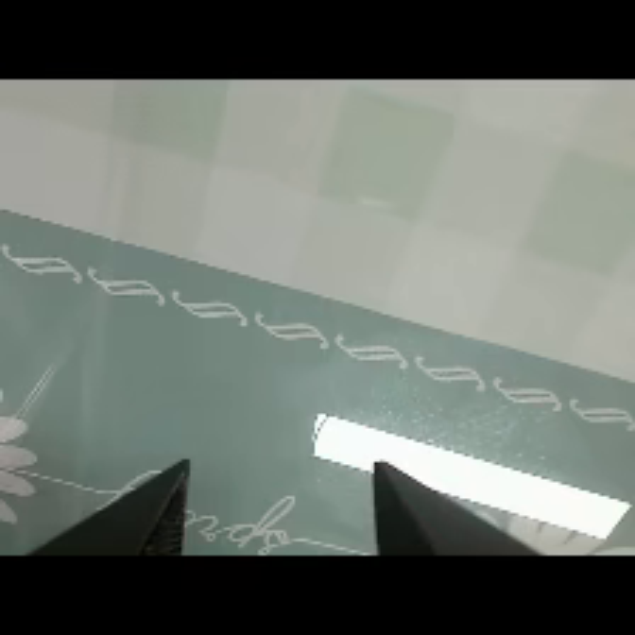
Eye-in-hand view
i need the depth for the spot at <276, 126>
about 9.4 in
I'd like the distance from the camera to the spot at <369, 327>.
about 10.9 in
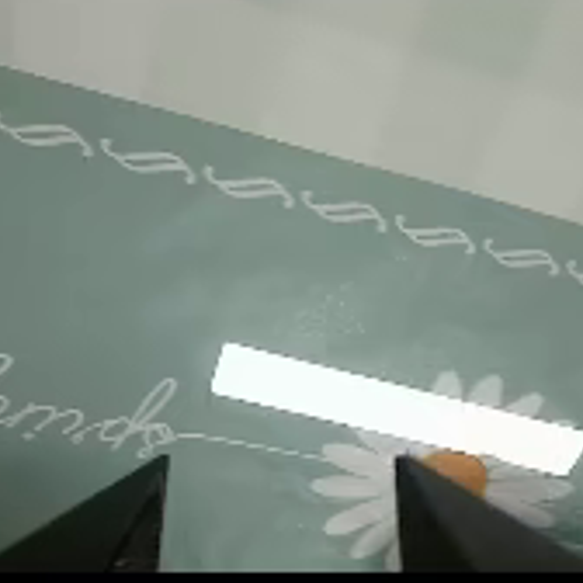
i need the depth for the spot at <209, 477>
about 14.2 in
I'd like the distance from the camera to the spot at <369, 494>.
about 14.7 in
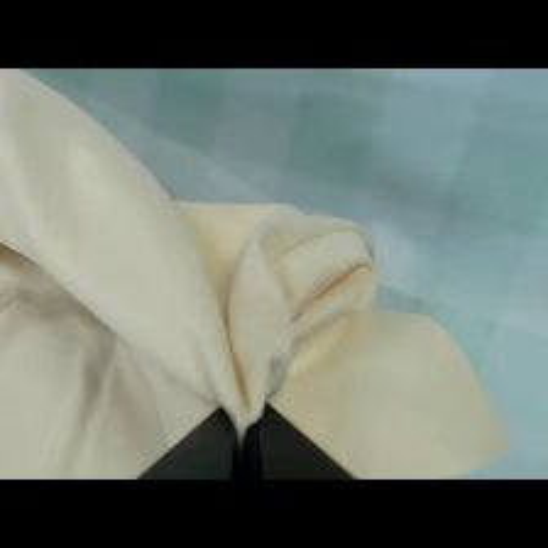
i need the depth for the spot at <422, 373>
about 10.0 in
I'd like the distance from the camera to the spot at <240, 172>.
about 11.4 in
